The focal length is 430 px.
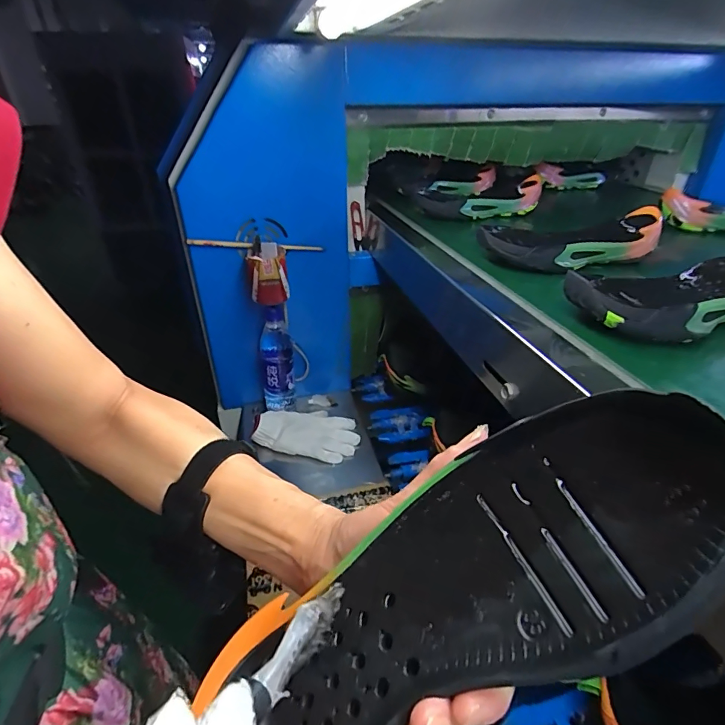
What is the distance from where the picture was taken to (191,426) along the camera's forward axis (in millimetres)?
324

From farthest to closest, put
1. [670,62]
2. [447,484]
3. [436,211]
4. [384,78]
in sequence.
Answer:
[670,62]
[436,211]
[384,78]
[447,484]

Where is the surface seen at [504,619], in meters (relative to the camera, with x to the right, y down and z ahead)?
(0.058, 0.105, 0.175)

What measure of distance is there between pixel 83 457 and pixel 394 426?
0.635 meters

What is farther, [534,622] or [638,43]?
[638,43]

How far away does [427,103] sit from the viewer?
0.726 meters

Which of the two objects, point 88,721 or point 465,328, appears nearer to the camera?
point 88,721

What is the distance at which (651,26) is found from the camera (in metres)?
0.604

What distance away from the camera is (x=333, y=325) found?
35.55 inches

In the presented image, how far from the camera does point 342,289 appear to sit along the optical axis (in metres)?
0.835

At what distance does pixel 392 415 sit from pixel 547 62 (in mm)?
881

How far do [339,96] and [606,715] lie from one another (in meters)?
0.862

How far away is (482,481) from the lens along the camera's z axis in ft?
0.687

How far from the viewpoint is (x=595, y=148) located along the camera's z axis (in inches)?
33.58

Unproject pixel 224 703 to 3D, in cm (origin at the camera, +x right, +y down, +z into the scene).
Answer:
(-5.0, 12.5, 15.7)

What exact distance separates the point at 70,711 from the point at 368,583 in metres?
0.201

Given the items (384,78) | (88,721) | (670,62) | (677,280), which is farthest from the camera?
(670,62)

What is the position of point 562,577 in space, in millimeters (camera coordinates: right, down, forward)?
(79, 85, 170)

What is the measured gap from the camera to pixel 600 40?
642 mm

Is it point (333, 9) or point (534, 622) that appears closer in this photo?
point (534, 622)

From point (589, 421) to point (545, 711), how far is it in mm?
503

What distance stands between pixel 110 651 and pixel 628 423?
361mm

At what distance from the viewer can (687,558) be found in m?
0.140
